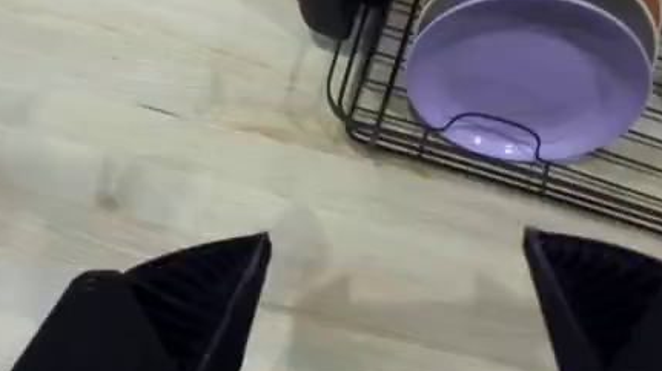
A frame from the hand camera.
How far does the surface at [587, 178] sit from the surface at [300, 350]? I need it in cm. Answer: about 28.9 cm
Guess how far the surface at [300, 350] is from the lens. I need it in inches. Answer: about 17.3 in
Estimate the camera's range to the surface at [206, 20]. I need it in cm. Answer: about 50.4 cm
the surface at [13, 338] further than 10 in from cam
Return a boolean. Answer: true
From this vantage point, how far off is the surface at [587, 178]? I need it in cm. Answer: about 48.1 cm
